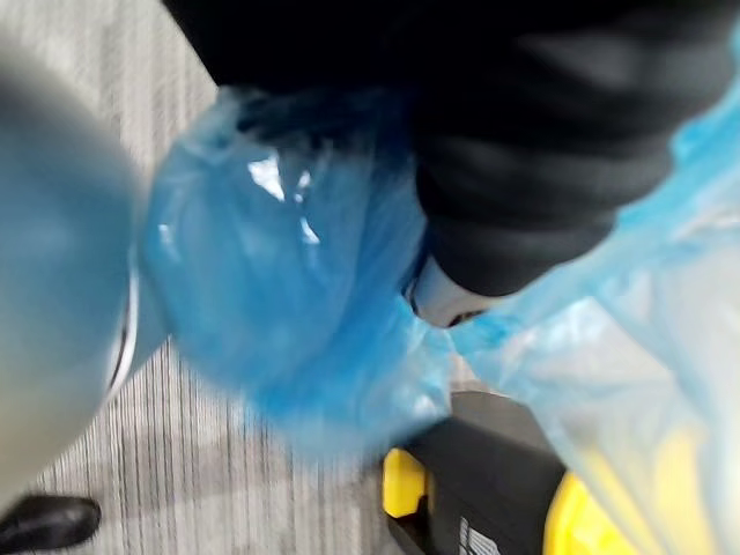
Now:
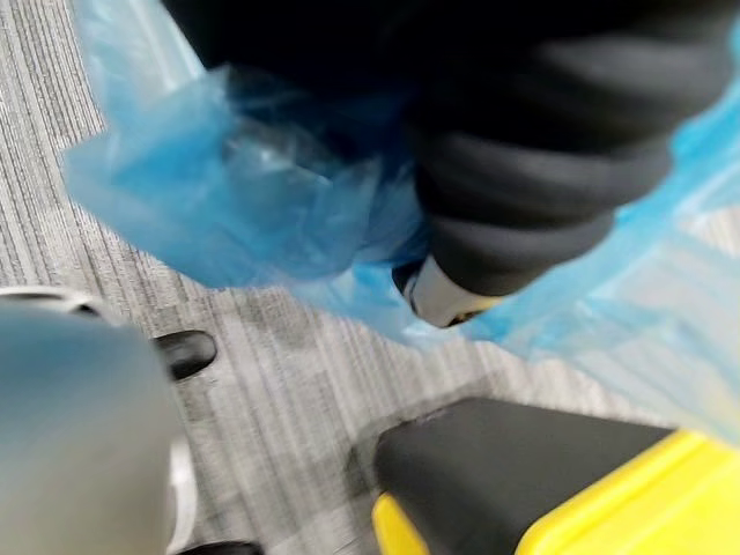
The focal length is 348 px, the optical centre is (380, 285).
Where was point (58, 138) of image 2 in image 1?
hidden
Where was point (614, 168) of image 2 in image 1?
on the gripper
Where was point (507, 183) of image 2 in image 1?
on the gripper
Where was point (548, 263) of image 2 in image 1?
on the gripper
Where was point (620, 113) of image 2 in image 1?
on the gripper
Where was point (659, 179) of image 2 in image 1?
on the gripper
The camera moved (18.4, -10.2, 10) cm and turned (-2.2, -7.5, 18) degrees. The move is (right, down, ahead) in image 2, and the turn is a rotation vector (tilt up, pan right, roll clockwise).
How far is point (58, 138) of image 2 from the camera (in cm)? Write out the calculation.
Same point in image 1: hidden, so can't triangulate
Depth ≈ 50.4 cm
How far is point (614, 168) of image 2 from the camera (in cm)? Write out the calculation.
Same point in image 1: it moves with the camera, so can't triangulate
Depth ≈ 5.0 cm
